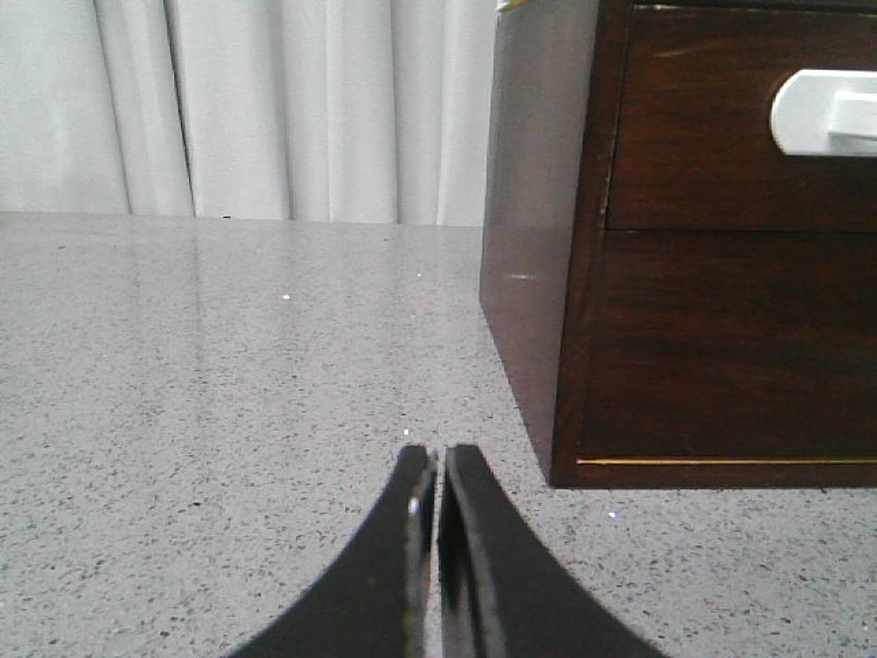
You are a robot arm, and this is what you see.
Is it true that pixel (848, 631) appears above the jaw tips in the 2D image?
no

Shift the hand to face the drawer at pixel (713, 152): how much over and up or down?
right: 4.1 inches and up: 1.4 inches

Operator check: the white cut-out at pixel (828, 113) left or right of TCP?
right

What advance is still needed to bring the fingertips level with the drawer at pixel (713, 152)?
around 6.1 inches

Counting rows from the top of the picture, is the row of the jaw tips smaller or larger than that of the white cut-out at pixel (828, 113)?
larger

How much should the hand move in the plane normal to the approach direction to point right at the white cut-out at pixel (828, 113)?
right: 5.6 inches and up: 1.9 inches

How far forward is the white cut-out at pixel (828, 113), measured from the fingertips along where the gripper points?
around 6.1 inches

